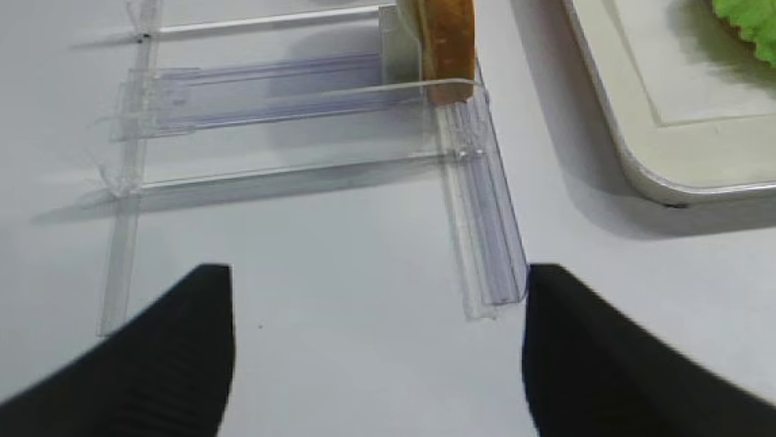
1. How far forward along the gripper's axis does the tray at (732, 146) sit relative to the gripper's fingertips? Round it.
approx. 20 cm
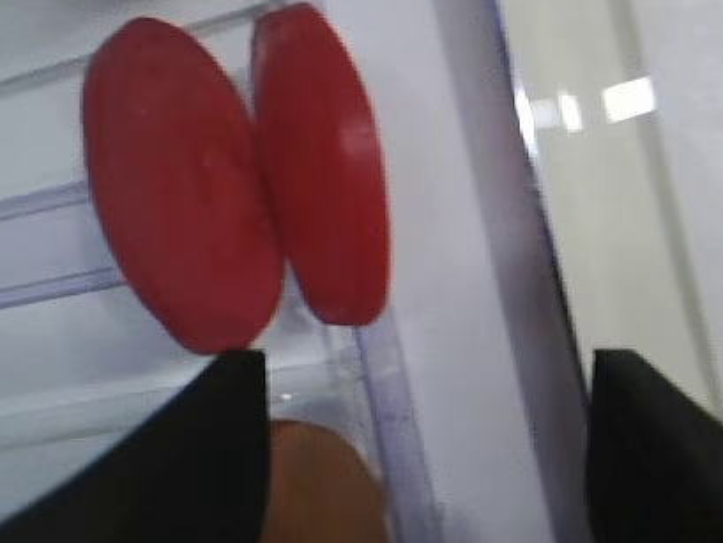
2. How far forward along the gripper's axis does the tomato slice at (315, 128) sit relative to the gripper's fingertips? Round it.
approx. 8 cm
